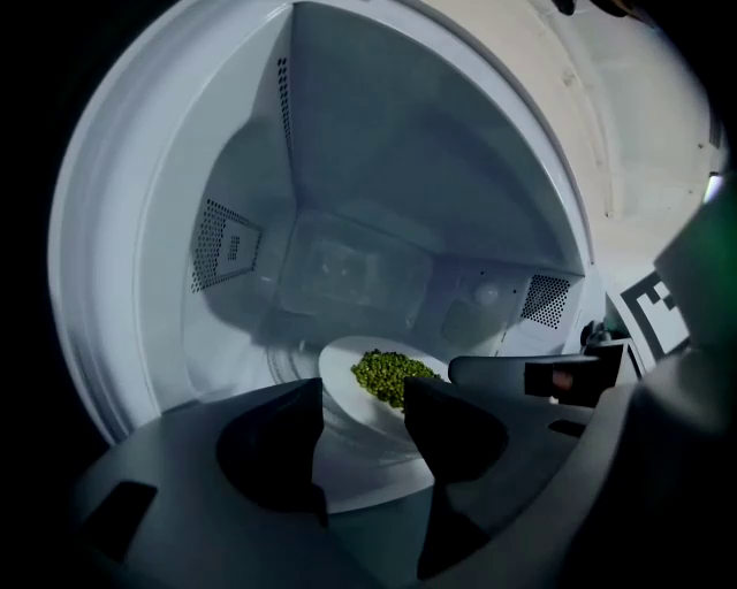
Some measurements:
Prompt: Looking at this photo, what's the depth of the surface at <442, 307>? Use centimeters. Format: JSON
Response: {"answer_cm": 30.8}

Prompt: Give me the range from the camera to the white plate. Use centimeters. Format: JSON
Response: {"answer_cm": 14.3}

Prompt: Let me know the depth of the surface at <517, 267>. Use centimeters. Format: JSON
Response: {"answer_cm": 19.1}

